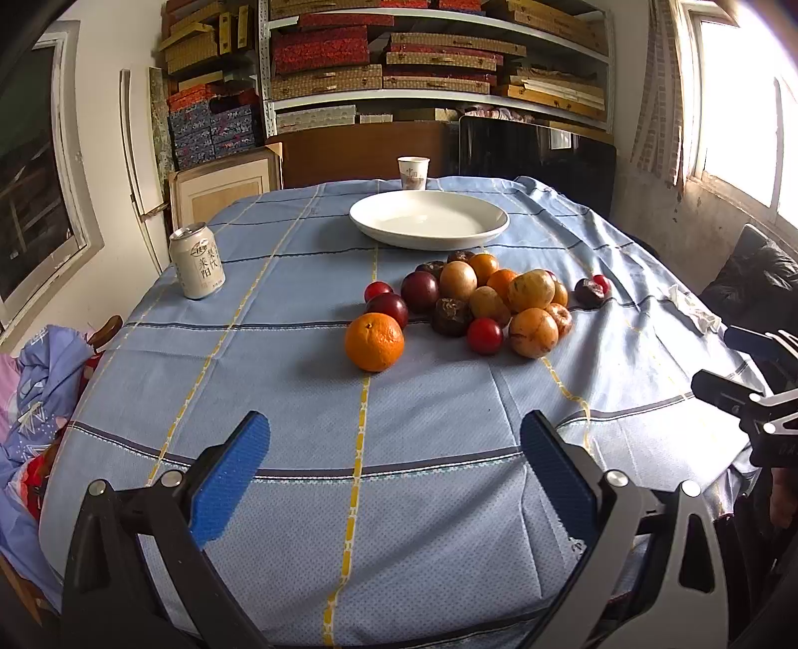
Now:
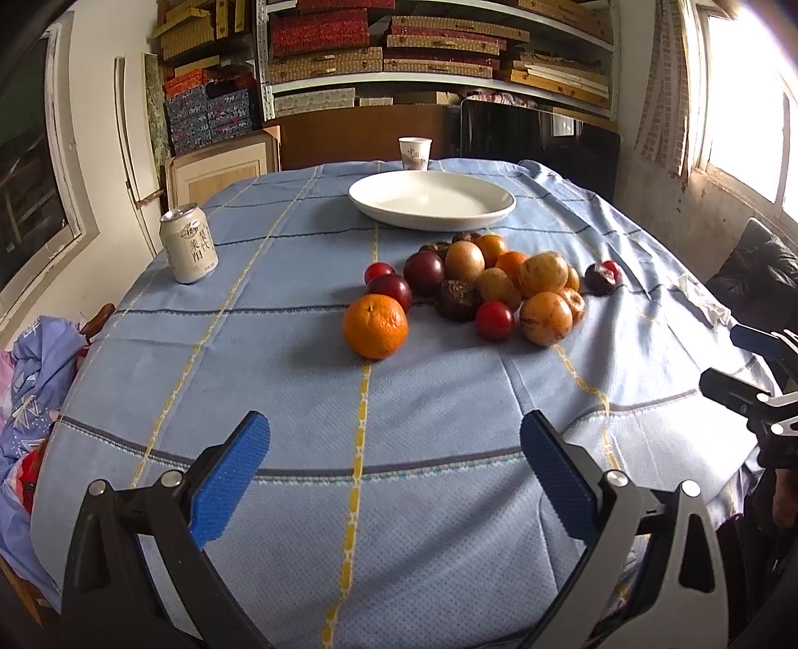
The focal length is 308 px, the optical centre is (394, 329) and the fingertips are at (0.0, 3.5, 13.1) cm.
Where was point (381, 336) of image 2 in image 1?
[379, 351]
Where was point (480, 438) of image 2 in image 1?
[468, 442]
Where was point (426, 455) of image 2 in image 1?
[419, 457]
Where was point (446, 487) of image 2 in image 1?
[436, 486]
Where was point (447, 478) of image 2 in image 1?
[437, 477]
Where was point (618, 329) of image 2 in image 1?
[605, 340]
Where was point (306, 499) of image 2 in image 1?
[311, 497]
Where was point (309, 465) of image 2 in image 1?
[313, 466]
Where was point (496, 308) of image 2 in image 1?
[486, 325]
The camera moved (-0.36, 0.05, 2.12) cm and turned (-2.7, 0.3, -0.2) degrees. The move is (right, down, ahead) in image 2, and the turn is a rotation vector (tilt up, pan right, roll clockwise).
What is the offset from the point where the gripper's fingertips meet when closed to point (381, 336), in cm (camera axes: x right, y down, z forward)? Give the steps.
In image 1: (379, 351)
Lens distortion: small
Without the rotation = (379, 351) rotated by (2.7, -0.3, 0.2) degrees = (377, 336)
Disparity in x = 377 - 381 = -4 px, too small to triangulate
Depth ≈ 21.0 cm
Right of the camera = (x - centre x) × depth / focal length = (381 - 394) × 21.0 / 308 = -0.9 cm
Down from the camera = (y - centre y) × depth / focal length = (336 - 329) × 21.0 / 308 = 0.5 cm
Offset = (right, down, depth) - fingertips = (-0.9, 0.5, 21.0) - (0.0, 3.5, 13.1) = (-0.9, -3.0, 7.9) cm
Between the fingers? no
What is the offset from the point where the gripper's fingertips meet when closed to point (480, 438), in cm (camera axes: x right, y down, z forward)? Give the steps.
In image 1: (468, 442)
Lens distortion: small
Without the rotation = (468, 442) rotated by (2.7, -0.3, 0.2) degrees = (465, 426)
Disparity in x = 465 - 480 = -15 px
Pixels from centre = 465 - 394 = 71 px
Depth = (focal length × move right - pixels from centre × move ahead) / disparity = (308 × (-0.36) - 71 × 2.12) / (-15) = (-110.88 - 150.52) / (-15) = -261.4 / (-15) = 17.4 cm
Right of the camera ≈ 5.2 cm
Down from the camera ≈ 6.6 cm
Offset = (right, down, depth) - fingertips = (5.2, 6.6, 17.4) - (0.0, 3.5, 13.1) = (5.2, 3.1, 4.3) cm
Between the fingers? no
